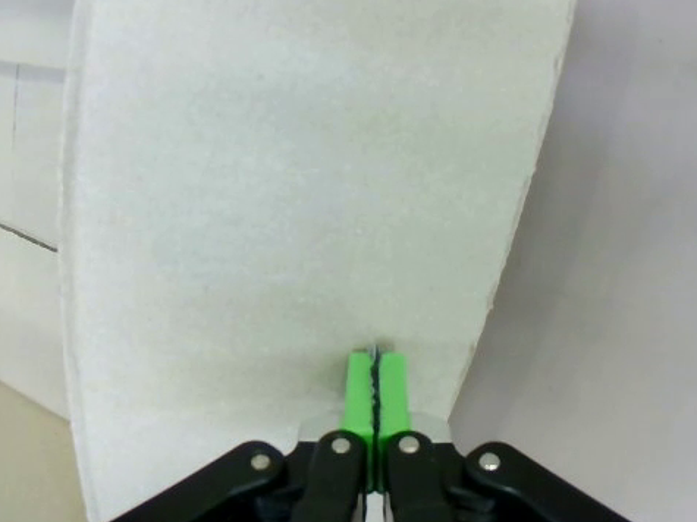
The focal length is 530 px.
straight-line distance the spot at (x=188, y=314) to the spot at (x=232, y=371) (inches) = 0.8
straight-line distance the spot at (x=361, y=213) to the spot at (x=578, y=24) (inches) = 4.7
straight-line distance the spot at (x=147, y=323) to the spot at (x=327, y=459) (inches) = 2.4
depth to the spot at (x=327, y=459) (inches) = 3.8
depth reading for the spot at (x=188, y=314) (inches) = 5.1
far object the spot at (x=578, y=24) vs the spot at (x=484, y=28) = spot at (x=578, y=24)
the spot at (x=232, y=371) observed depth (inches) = 5.4
